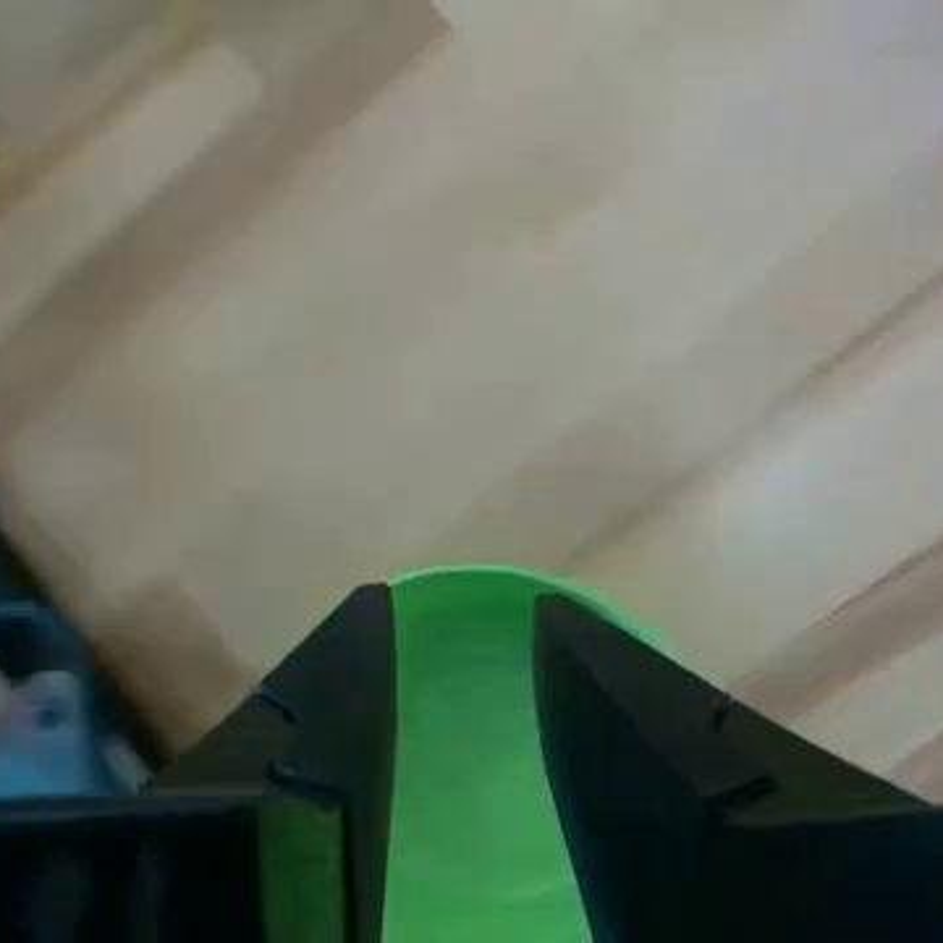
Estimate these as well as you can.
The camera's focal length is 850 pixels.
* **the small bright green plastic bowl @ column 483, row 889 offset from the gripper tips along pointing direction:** 0.09 m.
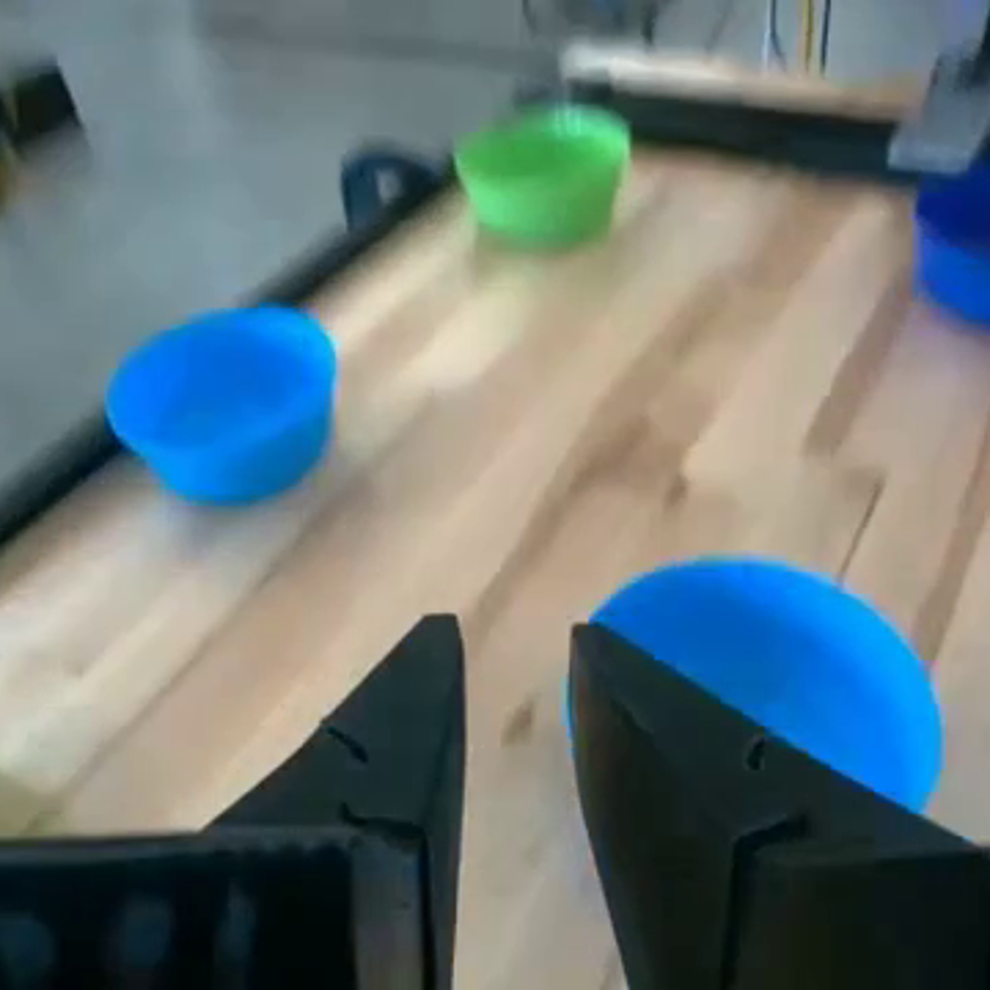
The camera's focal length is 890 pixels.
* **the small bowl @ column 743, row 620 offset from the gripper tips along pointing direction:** 0.20 m.
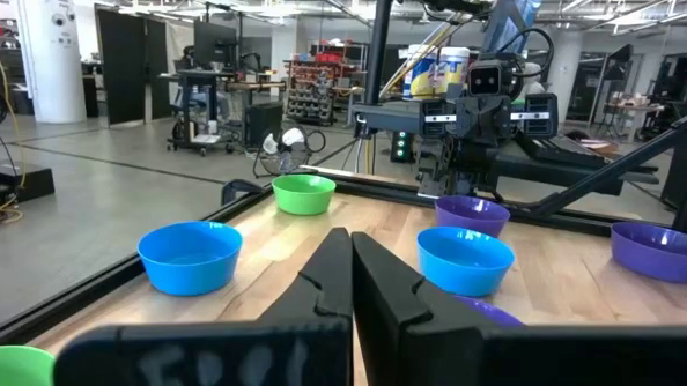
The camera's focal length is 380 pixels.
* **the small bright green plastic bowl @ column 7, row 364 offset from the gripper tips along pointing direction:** 0.10 m.
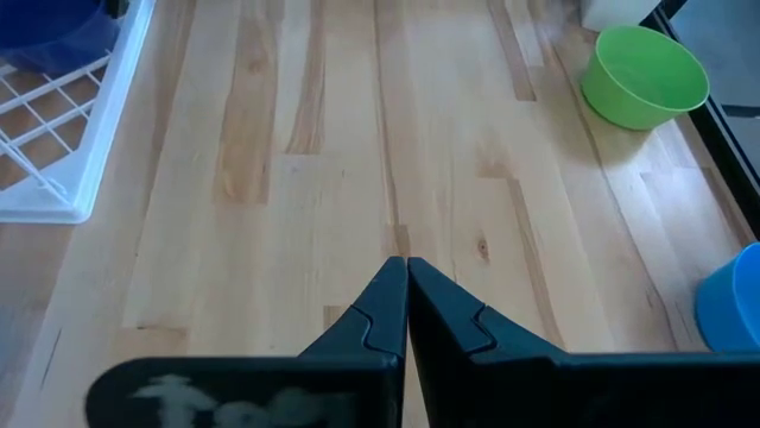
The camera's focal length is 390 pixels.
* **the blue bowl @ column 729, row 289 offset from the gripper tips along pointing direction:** 0.15 m.
